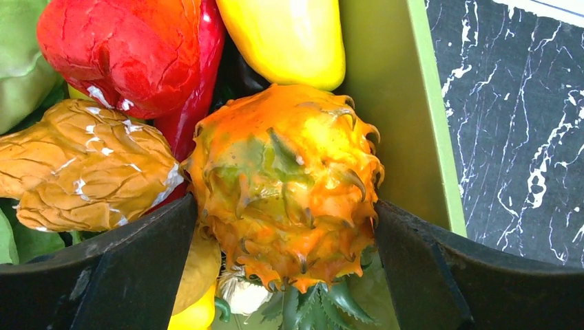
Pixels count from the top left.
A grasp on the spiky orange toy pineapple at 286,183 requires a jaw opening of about 0.084 meters.
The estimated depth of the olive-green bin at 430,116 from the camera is 0.118 meters.
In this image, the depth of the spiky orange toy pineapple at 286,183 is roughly 0.114 meters.
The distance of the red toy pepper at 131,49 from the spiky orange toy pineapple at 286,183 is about 0.076 meters.
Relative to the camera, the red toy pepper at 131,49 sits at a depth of 0.109 meters.
